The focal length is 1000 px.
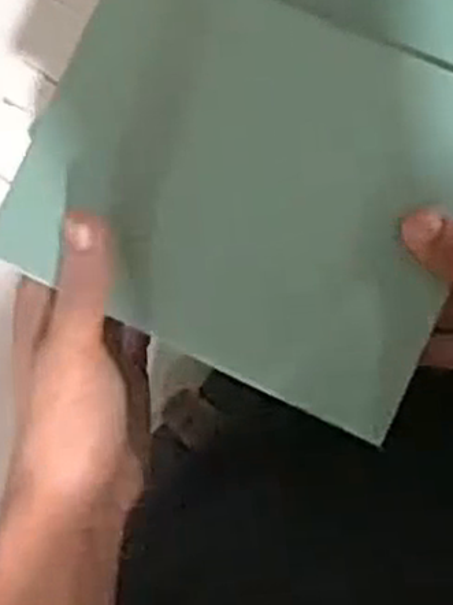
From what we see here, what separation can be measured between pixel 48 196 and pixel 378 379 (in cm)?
16.0

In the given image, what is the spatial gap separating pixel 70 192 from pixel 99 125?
0.032 meters

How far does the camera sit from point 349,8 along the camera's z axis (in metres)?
0.457

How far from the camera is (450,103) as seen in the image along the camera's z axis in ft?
1.418

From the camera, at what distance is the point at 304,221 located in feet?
1.428

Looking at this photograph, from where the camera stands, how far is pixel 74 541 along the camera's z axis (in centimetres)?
43.5

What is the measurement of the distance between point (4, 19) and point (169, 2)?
28.2 cm

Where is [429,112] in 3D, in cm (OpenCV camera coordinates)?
(8.7, -8.1, 42.9)

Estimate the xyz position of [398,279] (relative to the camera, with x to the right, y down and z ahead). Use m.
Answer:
(0.072, -0.010, 0.429)

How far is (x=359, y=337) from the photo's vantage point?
434mm

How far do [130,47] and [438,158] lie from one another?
0.457ft

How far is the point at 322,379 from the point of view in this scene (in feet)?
1.431

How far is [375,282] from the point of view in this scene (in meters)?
0.431

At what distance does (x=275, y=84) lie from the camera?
0.426 metres

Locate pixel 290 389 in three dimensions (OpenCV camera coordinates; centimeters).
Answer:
(2.7, 3.6, 43.8)

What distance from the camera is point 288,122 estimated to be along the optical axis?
429 millimetres

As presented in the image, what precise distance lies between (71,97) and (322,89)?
109mm
